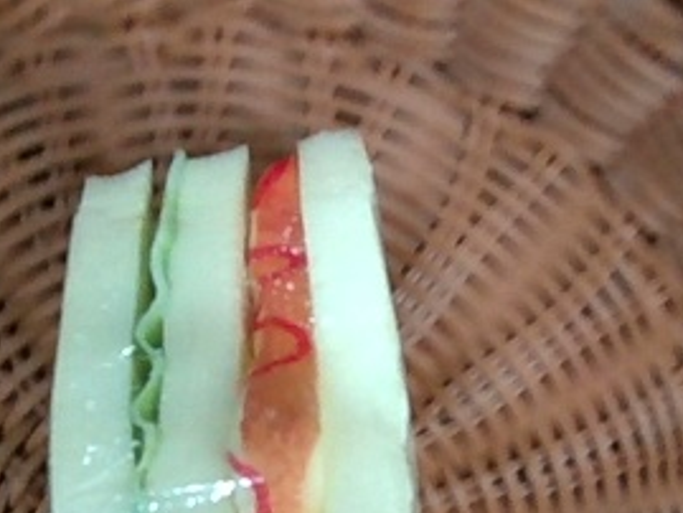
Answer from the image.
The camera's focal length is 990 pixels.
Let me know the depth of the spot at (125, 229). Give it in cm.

That's 15.4cm.

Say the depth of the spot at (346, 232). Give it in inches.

Approximately 5.9in.

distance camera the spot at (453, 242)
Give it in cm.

About 20.1cm from the camera.

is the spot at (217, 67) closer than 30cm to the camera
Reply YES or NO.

YES

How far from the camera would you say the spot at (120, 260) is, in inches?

Close to 5.9in.

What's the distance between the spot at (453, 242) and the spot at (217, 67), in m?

Around 0.058m.

